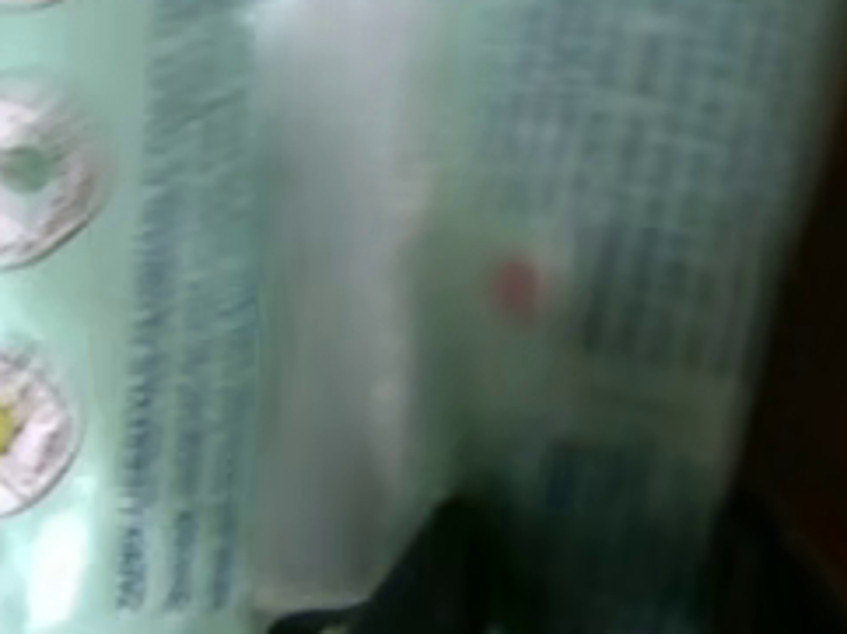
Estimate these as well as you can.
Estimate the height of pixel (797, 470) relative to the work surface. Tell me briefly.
It's 0.0 cm up.
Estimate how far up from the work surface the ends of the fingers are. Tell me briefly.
The tips are 1.7 cm up.
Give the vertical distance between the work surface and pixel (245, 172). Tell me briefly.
It's 2.1 cm up.
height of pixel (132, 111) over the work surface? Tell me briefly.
Its height is 2.1 cm.
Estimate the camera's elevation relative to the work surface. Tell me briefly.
It's 11.1 cm up.
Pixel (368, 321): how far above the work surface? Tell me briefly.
Its height is 2.0 cm.
